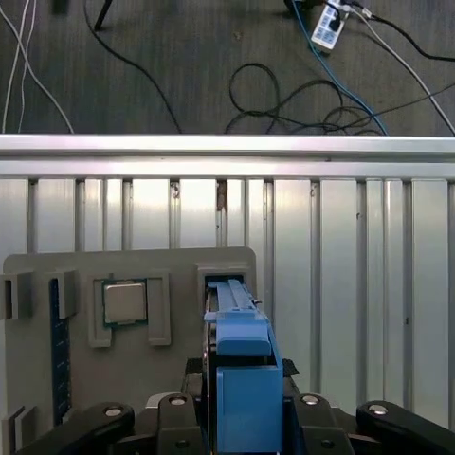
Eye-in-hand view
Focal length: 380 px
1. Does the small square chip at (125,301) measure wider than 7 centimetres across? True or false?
false
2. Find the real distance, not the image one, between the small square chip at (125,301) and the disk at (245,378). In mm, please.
196 millimetres
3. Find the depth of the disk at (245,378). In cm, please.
12.0 centimetres
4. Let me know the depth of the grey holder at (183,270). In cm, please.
30.8 centimetres
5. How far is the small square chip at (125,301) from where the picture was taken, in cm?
29.9 centimetres
